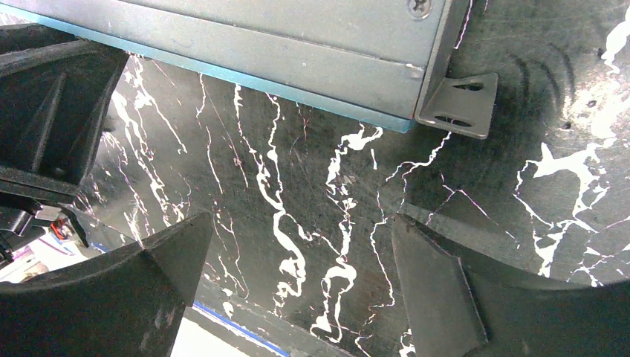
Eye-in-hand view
further back: pixel x=101, y=237 or the grey mounting bracket at x=457, y=104: pixel x=101, y=237
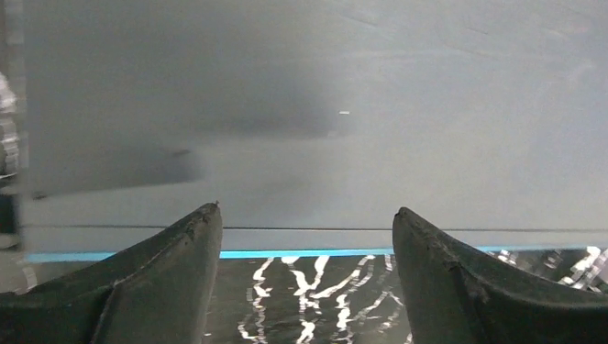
further back: pixel x=116, y=303 or the grey box at x=343, y=77: the grey box at x=343, y=77
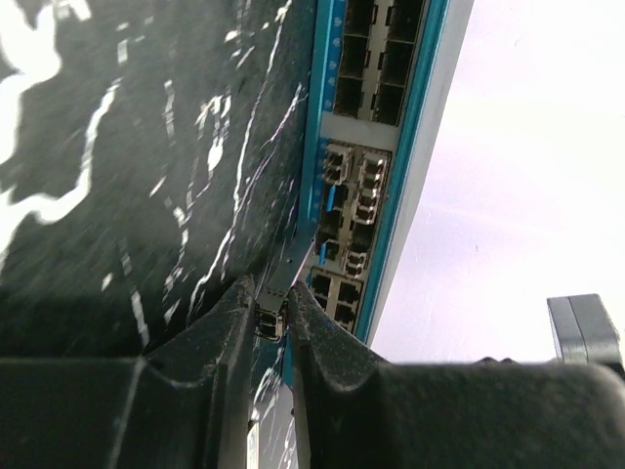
further back: the switch at x=357, y=127 or pixel x=352, y=297: pixel x=352, y=297
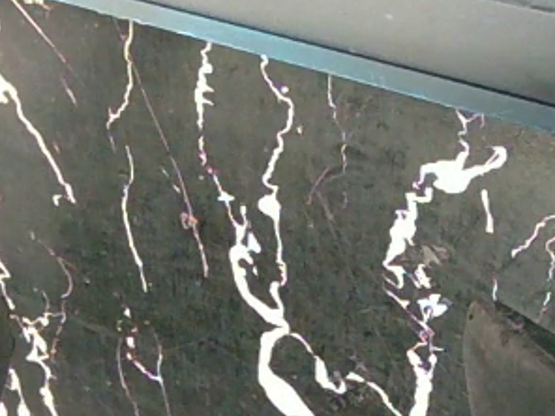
further back: pixel x=222, y=27 or pixel x=100, y=392: pixel x=100, y=392
